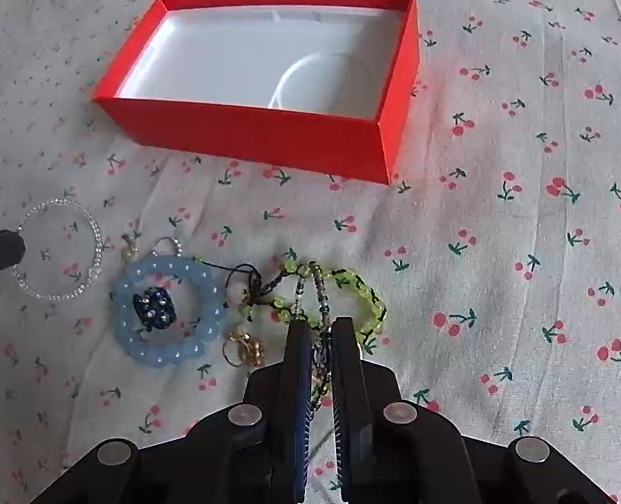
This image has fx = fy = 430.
Guess how far the point at (45, 171) is from the lens. A rough figure will do. 0.29 meters
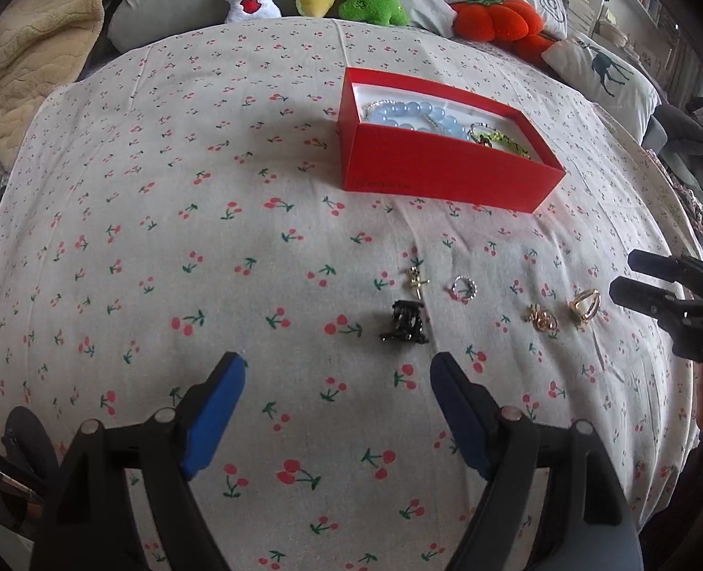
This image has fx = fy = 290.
Guess how far the point at (565, 389) is from the lens. A rough figure will do. 0.14 meters
